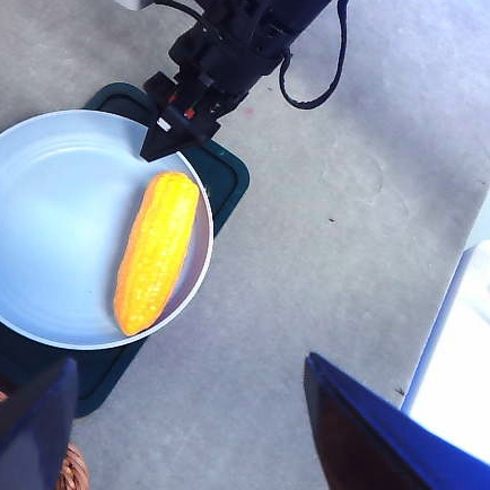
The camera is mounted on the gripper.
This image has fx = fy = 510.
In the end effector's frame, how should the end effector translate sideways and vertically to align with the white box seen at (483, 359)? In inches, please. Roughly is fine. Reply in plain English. The alignment correction needed for the white box seen at (483, 359) in the gripper frame is 10 inches to the right and 8 inches down.
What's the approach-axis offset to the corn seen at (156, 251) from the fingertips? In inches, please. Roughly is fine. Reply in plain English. In the pointing direction, the distance still to close between the jaws and the corn seen at (156, 251) is 11 inches.
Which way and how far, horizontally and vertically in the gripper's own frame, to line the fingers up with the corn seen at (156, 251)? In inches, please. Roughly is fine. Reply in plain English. To center the corn seen at (156, 251) on the tool axis, the gripper moves 1 inch to the left and 3 inches down.
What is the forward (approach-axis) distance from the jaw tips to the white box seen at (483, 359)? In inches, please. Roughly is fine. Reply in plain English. Ignoring sideways offset, the white box seen at (483, 359) is ahead of the fingertips along the gripper's pointing direction by 12 inches.
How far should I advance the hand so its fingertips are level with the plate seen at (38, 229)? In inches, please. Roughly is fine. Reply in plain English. The remaining forward travel before the fingers are even with the plate seen at (38, 229) is 12 inches.
